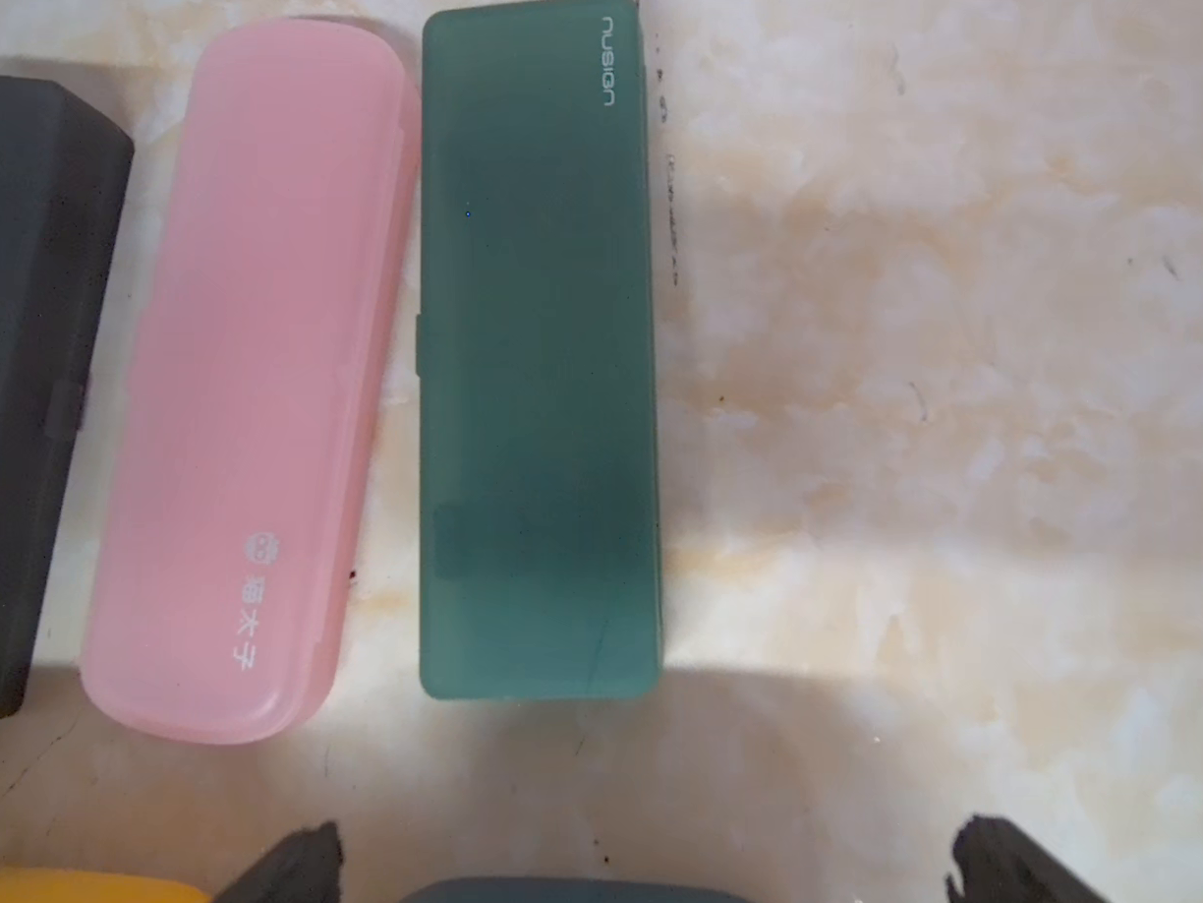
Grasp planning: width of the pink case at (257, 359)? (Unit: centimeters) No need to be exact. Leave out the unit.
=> 8
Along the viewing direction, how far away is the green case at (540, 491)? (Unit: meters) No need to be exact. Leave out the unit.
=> 0.20
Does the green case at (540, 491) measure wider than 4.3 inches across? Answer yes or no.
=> no
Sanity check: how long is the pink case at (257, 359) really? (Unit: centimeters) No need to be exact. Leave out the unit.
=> 22
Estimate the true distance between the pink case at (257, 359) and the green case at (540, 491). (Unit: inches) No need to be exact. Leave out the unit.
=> 4
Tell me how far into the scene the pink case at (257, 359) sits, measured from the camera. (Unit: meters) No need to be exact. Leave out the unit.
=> 0.22
